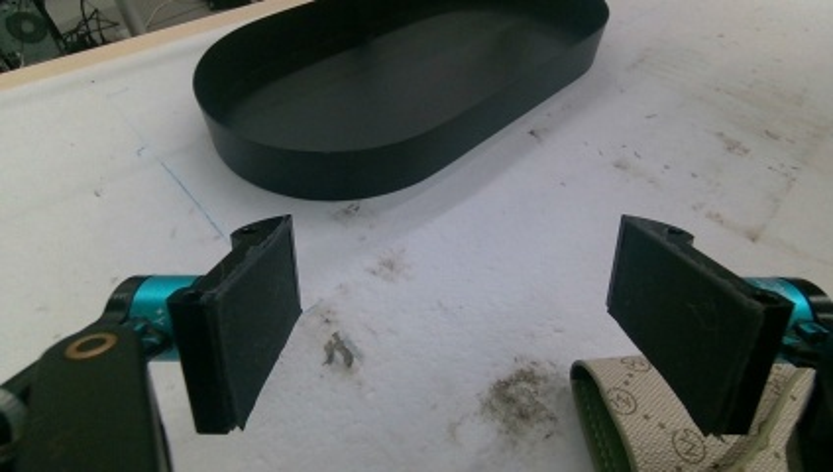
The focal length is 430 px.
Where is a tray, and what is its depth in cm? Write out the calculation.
Pixel: (354, 91)
Edges: (197, 100), (545, 100)
Size in the image = 545 − 197 = 348 px
True size ≈ 20.4 cm
Distance = focal length × true size ÷ size in the image = 430 × 20.4 ÷ 348 = 25.2 cm
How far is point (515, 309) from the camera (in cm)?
17.0
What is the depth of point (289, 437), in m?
0.135
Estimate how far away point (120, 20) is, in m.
1.500
